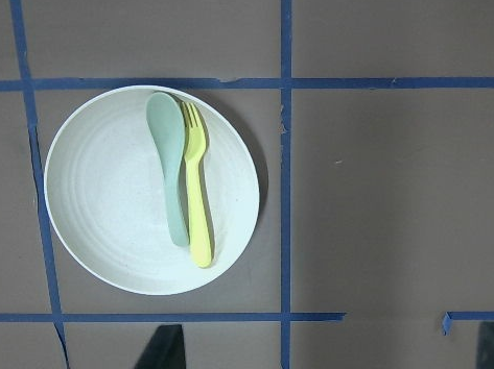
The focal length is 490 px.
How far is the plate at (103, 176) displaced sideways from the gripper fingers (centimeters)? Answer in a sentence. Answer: The sideways correction needed to align the end effector with the plate at (103, 176) is 20.3 centimeters left.
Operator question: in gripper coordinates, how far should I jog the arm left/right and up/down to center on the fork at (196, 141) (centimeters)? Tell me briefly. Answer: It's 10.8 centimeters left and 4.7 centimeters up.
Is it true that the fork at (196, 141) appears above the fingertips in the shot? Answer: Yes.
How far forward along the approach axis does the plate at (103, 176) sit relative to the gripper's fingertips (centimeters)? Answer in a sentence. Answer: The forward offset of the plate at (103, 176) from the gripper's fingertips along the approach axis is 31.6 centimeters.
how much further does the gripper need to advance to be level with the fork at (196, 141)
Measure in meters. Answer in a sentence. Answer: The fork at (196, 141) lies ahead of the gripper tips, along the gripper axis, by 0.303 meters.
